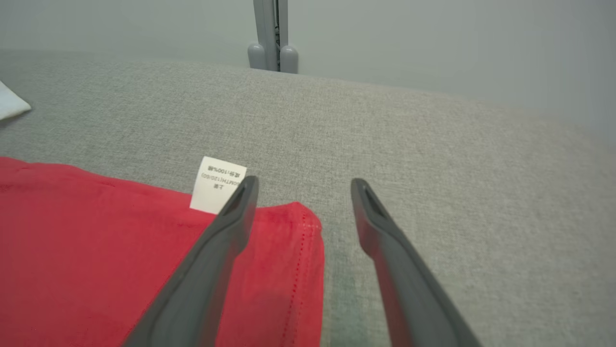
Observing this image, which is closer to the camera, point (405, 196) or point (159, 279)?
point (159, 279)

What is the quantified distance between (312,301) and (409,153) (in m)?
0.127

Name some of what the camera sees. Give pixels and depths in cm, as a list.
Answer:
- label (217, 184): 13.2 cm

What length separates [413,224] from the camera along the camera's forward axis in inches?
5.69

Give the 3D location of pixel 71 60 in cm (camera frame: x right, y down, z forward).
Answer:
(-25.5, -12.0, 24.1)

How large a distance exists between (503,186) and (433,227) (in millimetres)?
73

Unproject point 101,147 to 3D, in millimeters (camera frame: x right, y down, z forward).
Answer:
(-148, -17, 165)

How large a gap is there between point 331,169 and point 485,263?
0.108 metres

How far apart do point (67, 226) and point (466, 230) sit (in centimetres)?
23.7

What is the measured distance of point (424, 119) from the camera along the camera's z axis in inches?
8.28

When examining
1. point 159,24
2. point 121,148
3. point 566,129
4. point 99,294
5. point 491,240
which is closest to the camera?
point 99,294

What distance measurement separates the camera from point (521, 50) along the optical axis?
41.0 cm

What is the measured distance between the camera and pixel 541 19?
36.4cm

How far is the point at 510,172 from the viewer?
17.6 cm

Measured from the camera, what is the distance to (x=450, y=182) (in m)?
0.166

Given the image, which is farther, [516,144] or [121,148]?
[516,144]

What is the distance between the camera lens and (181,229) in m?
0.130

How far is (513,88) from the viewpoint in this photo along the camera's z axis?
0.471 meters
